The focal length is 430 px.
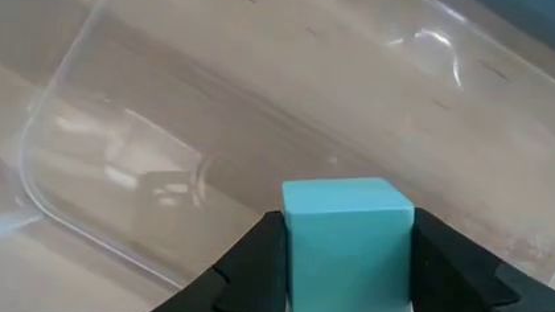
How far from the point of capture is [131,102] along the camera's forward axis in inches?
5.68

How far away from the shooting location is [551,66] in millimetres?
141

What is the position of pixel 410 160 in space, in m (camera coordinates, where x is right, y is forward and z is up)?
(0.046, 0.145, -0.002)

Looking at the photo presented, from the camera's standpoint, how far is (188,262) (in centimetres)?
14.6

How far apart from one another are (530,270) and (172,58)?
144mm

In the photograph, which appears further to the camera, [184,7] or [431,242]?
[184,7]

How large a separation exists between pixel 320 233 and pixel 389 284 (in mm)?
20

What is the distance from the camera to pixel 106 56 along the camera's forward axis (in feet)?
0.471

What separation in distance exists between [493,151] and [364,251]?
0.247 feet

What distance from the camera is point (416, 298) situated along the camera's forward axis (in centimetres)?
8.7

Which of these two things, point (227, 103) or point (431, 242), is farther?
point (227, 103)

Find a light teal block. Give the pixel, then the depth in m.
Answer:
(348, 214), 0.095 m

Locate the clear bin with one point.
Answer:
(270, 90)

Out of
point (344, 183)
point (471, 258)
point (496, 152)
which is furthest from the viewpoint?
point (496, 152)

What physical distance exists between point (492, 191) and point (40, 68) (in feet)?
0.515

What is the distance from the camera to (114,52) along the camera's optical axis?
0.144 meters

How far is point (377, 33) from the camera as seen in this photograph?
5.50 inches

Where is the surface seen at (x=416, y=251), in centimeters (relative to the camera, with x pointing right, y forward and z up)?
(2.9, 8.8, -2.0)

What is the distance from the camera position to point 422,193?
14.5 centimetres
